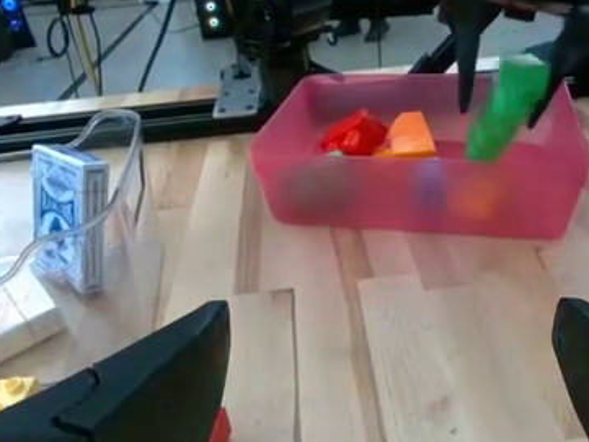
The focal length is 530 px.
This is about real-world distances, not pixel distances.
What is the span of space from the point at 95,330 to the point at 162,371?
0.31m

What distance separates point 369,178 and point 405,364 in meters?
0.14

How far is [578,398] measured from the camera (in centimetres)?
9.2

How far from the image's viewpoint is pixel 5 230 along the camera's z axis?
18.89 inches

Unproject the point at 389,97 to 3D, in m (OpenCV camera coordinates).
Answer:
(0.098, -0.127, 0.537)

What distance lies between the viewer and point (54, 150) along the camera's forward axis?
0.38 metres

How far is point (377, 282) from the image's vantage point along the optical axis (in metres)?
0.36

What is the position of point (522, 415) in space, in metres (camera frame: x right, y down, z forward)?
(0.118, 0.100, 0.260)

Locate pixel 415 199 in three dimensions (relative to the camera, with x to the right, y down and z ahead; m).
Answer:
(0.091, -0.016, 0.388)

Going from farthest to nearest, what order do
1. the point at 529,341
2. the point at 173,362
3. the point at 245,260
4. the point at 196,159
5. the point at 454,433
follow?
the point at 196,159 → the point at 245,260 → the point at 529,341 → the point at 454,433 → the point at 173,362

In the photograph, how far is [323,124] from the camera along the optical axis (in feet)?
1.85

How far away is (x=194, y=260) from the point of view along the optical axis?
41.4 centimetres

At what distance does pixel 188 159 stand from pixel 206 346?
48.9cm

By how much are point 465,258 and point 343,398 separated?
0.490 feet

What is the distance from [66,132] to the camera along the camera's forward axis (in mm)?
626

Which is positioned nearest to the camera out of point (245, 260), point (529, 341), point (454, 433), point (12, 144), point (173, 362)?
point (173, 362)

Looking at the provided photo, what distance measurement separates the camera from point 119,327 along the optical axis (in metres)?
0.36

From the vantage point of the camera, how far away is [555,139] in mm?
452

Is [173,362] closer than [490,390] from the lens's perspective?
Yes

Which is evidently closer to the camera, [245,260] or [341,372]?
[341,372]

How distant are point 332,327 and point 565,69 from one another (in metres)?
0.22

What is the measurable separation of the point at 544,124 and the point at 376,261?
0.24m

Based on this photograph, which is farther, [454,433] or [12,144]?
[12,144]
